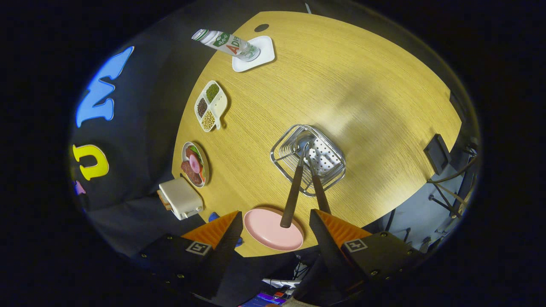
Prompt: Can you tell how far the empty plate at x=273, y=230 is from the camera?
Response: 14.9 in

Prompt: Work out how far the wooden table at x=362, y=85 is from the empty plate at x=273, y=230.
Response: 19.2 in

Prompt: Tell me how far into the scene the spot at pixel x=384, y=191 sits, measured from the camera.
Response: 8.5 in

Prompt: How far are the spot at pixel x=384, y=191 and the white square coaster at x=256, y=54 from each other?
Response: 19.5 in

